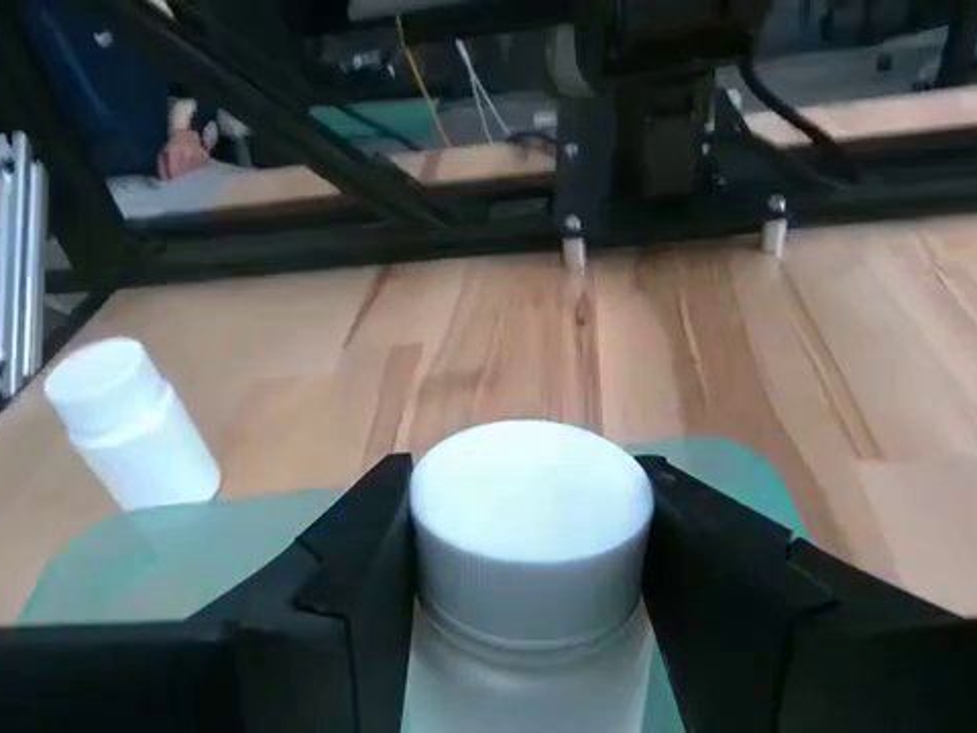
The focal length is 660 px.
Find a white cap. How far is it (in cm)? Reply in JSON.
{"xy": [530, 491], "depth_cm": 9.1}
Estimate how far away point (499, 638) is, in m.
0.09
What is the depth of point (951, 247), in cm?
33.1
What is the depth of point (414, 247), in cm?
39.8
